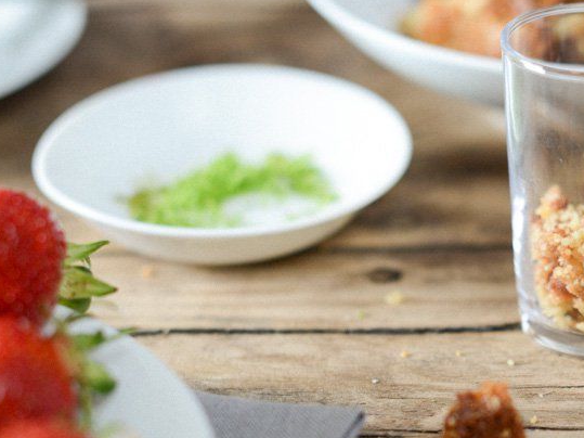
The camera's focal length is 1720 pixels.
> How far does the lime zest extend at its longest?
5.9 cm.
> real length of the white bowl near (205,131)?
11.8 cm.
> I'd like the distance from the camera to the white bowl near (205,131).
54.9 cm.
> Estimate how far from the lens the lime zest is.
51.3 cm.
